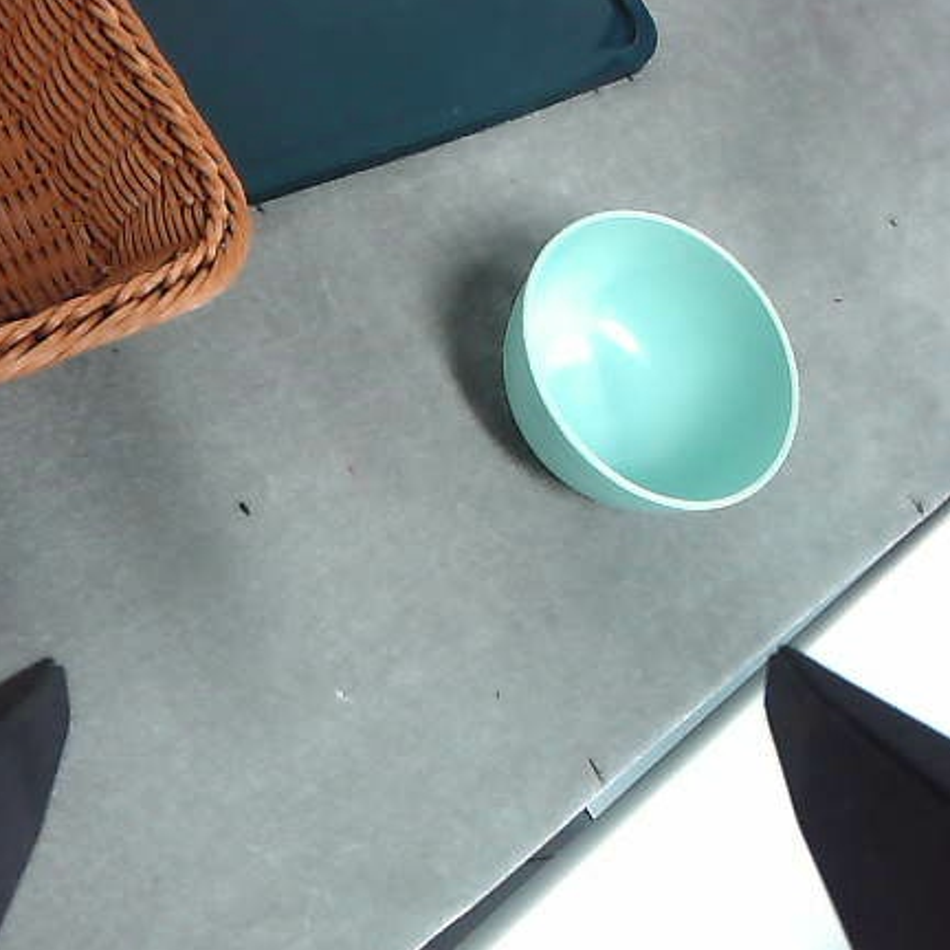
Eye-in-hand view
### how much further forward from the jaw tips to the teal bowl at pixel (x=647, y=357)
0.31m

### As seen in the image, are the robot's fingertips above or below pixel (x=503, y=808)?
above

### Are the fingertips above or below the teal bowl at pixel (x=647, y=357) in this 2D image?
below

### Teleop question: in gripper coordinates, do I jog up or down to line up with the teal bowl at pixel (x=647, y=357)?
down

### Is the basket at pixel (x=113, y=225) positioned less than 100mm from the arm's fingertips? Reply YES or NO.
NO

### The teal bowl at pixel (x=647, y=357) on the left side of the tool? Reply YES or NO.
NO

